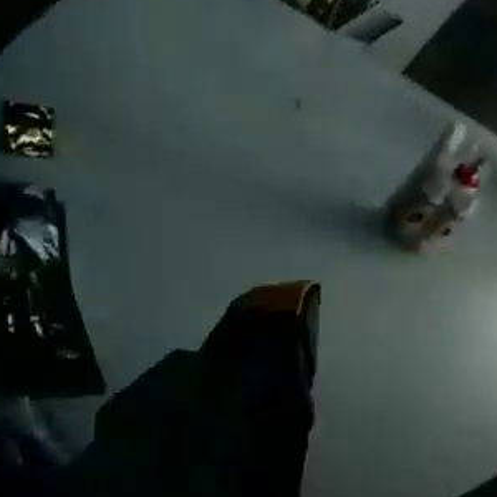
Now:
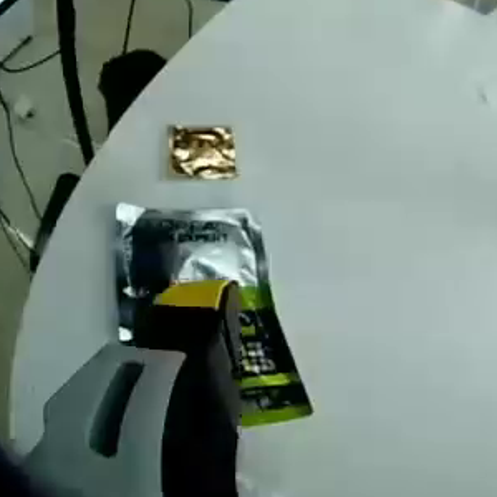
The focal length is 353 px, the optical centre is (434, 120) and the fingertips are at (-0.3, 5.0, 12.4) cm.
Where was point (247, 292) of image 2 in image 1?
[47, 266]
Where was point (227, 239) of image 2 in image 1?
[36, 213]
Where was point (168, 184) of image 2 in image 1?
out of view
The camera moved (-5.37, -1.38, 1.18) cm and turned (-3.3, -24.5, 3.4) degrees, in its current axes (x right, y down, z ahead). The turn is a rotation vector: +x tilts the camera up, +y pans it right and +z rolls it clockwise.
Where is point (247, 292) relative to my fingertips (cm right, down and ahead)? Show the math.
Same point in image 1: (47, 266)
Lens distortion: too large to triangulate
Depth ~ 18.9 cm
Right of the camera ~ -12.3 cm
Down from the camera ~ 11.4 cm
Offset = (right, down, depth) - fingertips = (-12.3, 11.4, 18.9) - (-0.3, 5.0, 12.4) = (-12.0, 6.4, 6.5) cm
If I closed now, would that point be between the fingertips? no
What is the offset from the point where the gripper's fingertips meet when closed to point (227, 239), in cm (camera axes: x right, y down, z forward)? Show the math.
Same point in image 1: (36, 213)
Lens distortion: too large to triangulate
Depth ~ 21.2 cm
Right of the camera ~ -14.9 cm
Down from the camera ~ 8.5 cm
Offset = (right, down, depth) - fingertips = (-14.9, 8.5, 21.2) - (-0.3, 5.0, 12.4) = (-14.6, 3.5, 8.8) cm
If I closed now, would that point be between the fingertips? no
